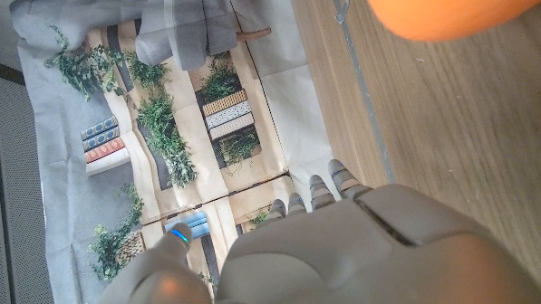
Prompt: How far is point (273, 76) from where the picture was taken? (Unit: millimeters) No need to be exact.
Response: Maybe 571mm.

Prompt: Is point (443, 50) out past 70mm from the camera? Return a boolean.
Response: true

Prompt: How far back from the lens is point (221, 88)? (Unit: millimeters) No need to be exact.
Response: 566mm from the camera.

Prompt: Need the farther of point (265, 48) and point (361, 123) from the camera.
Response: The more distant is point (265, 48).

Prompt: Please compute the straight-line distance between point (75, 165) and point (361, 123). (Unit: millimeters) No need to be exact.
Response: Straight line: 812mm.

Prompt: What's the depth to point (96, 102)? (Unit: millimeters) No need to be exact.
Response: The depth is 610mm.

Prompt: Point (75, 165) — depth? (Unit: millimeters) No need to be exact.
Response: It's about 609mm away.

